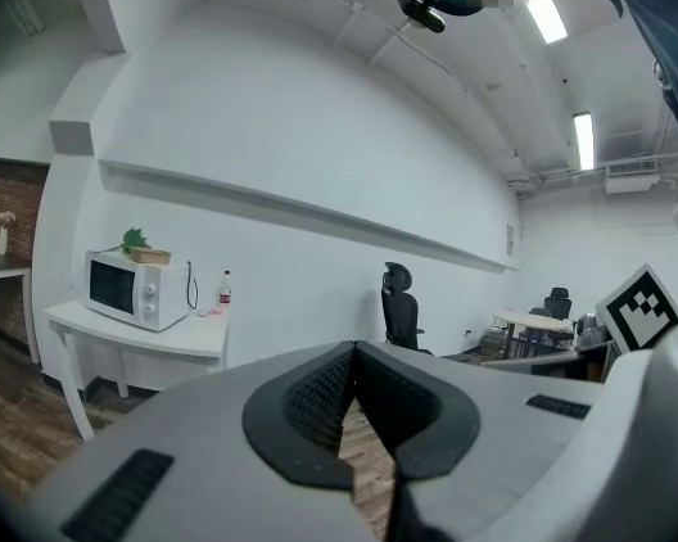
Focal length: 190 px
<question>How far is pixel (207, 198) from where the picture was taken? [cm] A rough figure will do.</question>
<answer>Roughly 104 cm from the viewpoint.</answer>
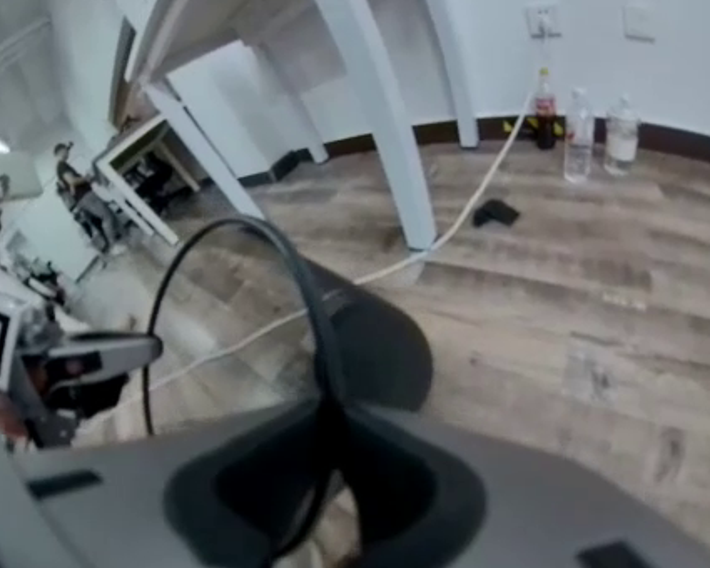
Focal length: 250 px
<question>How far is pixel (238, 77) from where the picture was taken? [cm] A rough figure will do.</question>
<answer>Roughly 96 cm from the viewpoint.</answer>
